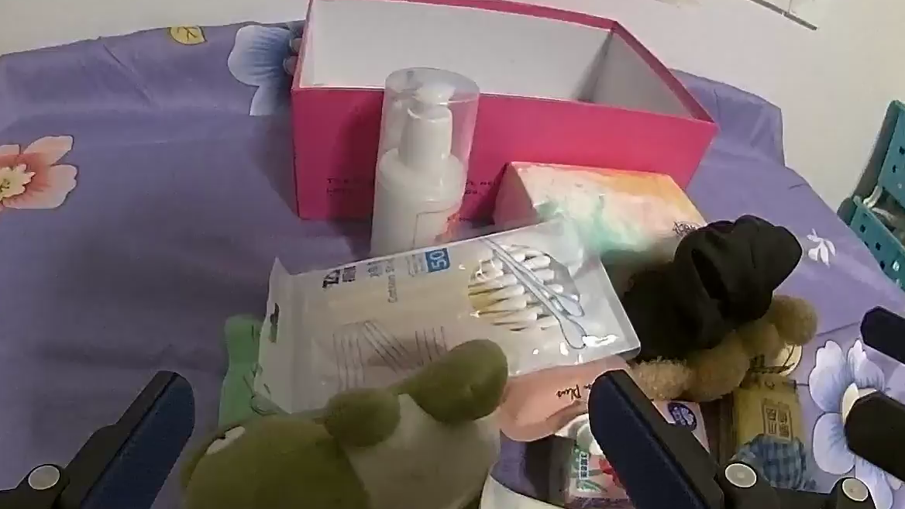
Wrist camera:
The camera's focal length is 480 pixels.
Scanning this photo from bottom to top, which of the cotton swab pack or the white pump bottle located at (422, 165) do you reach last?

The white pump bottle

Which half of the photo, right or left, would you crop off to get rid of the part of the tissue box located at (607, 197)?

Right

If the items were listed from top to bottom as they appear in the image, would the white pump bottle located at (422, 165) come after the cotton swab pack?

No

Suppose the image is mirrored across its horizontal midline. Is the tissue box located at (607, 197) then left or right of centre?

Right

